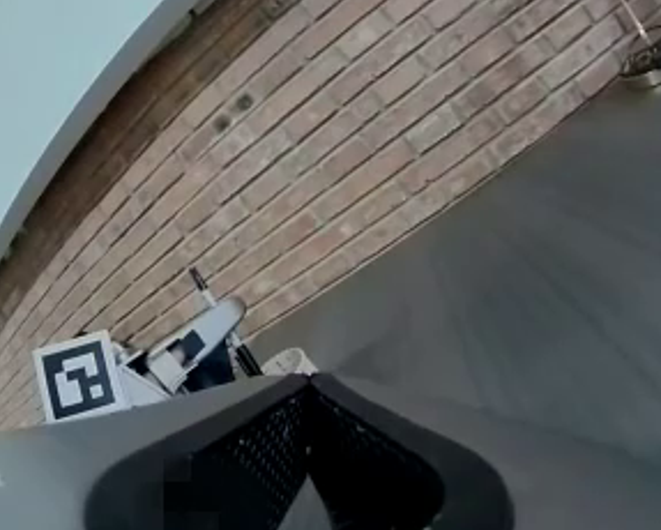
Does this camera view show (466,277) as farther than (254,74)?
No

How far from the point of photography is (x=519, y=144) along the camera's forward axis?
0.623 m

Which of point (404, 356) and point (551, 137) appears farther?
point (551, 137)

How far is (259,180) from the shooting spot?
2.388ft

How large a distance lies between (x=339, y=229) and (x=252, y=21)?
1.578ft

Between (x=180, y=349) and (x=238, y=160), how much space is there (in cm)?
53.2

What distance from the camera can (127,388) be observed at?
0.245 meters

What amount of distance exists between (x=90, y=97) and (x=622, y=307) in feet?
3.003

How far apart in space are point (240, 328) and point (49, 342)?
2.631 ft

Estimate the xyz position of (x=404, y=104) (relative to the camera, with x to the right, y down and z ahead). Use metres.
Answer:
(0.148, -0.311, 0.629)

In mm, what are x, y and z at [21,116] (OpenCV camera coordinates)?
(-746, -332, 612)

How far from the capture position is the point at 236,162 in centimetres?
71.9

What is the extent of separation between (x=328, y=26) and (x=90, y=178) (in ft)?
2.332

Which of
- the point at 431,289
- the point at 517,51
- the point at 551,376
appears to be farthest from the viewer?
the point at 517,51

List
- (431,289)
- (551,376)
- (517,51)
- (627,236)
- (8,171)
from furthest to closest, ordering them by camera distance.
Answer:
(8,171), (517,51), (431,289), (627,236), (551,376)

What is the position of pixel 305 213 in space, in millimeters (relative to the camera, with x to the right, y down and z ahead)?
(-55, -111, 741)

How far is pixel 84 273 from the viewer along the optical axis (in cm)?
90.0

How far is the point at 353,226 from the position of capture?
0.738 meters

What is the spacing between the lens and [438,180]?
676mm

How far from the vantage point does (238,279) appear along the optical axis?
32.55 inches

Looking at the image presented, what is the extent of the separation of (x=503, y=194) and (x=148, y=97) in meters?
0.779

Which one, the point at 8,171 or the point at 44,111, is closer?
the point at 44,111

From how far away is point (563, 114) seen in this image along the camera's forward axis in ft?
1.921
